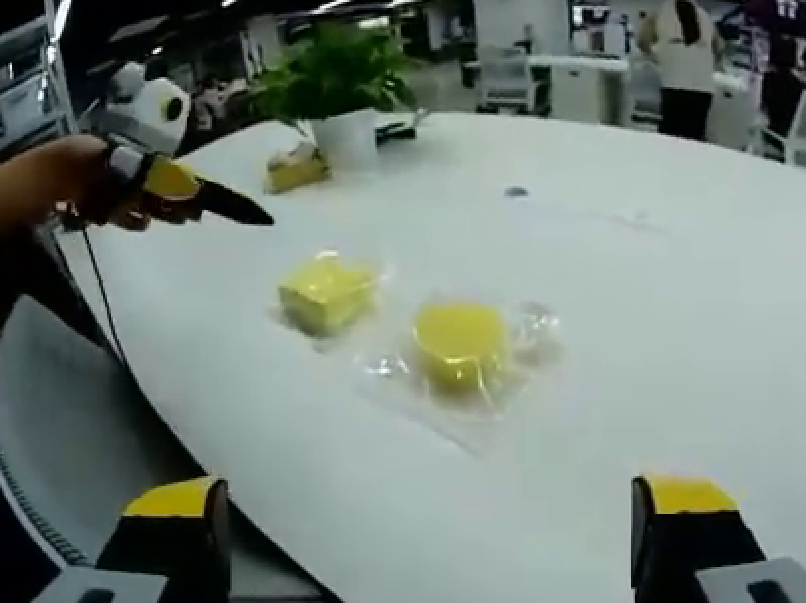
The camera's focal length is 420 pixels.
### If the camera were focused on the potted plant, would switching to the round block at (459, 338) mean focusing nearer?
Yes

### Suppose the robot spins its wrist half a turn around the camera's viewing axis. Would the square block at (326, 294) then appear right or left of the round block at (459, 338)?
Right

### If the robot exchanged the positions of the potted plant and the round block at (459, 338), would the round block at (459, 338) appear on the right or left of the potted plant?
Left

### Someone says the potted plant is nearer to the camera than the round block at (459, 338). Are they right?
No

